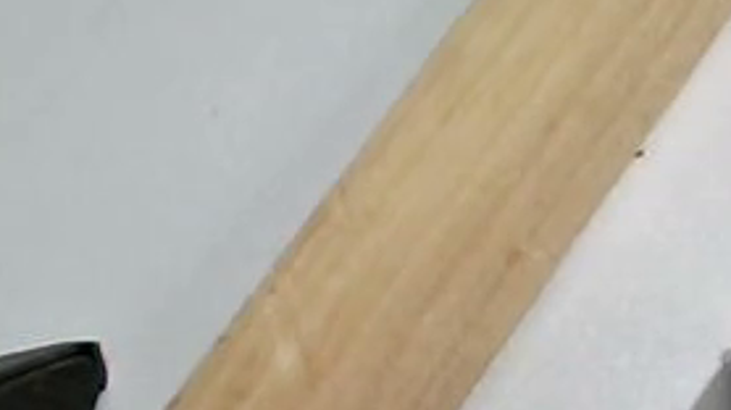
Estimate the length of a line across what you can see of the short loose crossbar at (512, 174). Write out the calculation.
Actual size ~ 2.8 cm
Opposite edges: (400, 97), (584, 223)
Size in pixels = sqrt((584 - 400)**2 + (223 - 97)**2) = 223 px
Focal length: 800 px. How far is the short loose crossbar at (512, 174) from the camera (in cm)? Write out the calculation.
Distance from the camera = focal length * actual size / size in pixels = 800 * 2.8 / 223 = 10.0 cm
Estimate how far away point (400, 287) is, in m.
0.09
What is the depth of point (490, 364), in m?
0.09
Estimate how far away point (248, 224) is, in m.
0.11
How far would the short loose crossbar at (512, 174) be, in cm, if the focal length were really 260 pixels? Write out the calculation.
Distance from the camera = focal length * actual size / size in pixels = 260 * 2.8 / 223 = 3.3 cm
